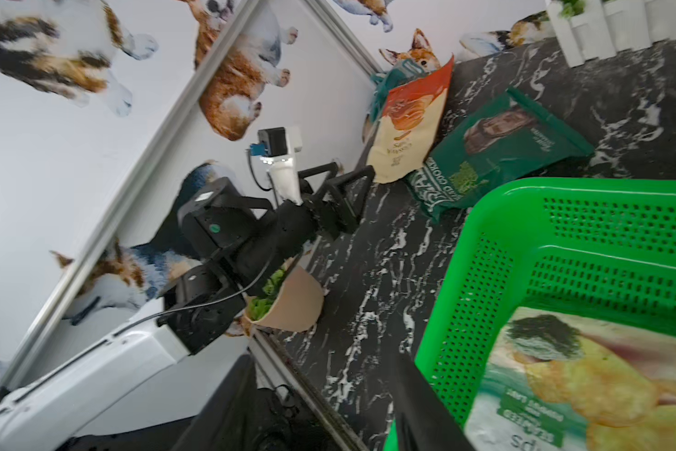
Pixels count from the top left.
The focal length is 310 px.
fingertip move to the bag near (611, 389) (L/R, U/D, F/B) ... 10 in right / 7 in down / 4 in forward
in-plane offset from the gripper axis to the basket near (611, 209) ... 11 in right / 3 in down
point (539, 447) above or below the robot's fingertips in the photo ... below
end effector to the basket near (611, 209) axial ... 8 in
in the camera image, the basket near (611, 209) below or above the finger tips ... above
